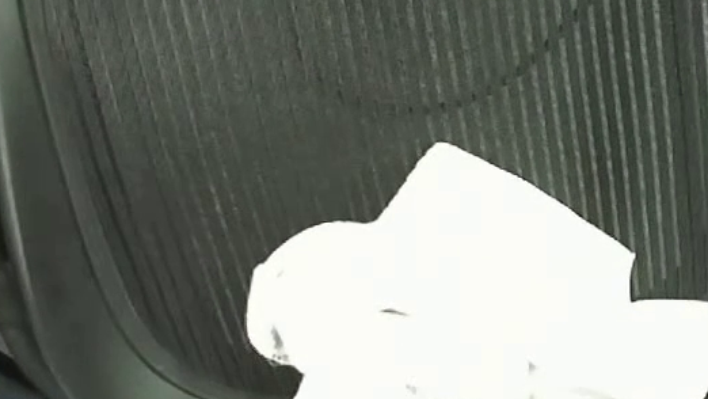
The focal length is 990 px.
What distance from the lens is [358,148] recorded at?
0.657 metres

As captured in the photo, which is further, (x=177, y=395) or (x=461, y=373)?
(x=177, y=395)

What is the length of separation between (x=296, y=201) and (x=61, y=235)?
0.141 meters

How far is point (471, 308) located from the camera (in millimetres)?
629

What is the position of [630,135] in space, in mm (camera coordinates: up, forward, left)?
(43, 635, -178)

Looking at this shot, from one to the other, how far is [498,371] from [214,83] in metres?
0.254

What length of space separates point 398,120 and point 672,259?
20.5 cm

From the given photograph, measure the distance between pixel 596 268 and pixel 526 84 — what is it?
0.418ft

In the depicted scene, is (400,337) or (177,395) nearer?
(400,337)

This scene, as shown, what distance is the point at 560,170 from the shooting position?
0.644m

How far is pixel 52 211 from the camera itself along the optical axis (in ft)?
2.131

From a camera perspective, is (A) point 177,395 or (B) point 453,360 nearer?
(B) point 453,360

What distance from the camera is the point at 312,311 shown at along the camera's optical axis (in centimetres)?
60.1

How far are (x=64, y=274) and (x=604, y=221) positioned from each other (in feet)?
1.116

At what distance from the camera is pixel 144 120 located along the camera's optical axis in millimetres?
659

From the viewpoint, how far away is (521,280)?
24.89 inches

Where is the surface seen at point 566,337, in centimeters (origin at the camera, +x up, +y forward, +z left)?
(-9.2, 65.1, -14.1)

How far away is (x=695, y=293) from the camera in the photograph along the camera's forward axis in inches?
25.72

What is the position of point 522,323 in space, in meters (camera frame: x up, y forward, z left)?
(-0.081, 0.643, -0.110)

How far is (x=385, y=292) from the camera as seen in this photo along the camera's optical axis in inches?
24.05

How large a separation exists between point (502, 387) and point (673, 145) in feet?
0.646
